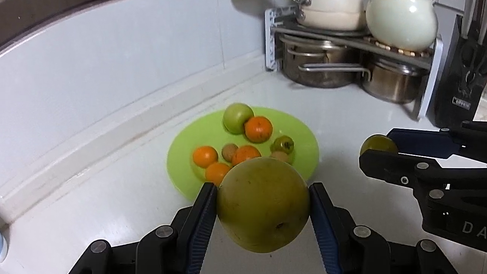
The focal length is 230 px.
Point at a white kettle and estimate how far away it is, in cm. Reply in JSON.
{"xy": [400, 15], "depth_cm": 32.9}
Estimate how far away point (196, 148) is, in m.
0.355
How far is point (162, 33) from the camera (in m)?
0.376
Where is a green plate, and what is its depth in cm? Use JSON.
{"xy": [207, 129], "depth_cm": 38.9}
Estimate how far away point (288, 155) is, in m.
0.331
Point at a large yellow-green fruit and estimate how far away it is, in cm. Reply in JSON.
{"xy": [264, 196], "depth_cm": 9.9}
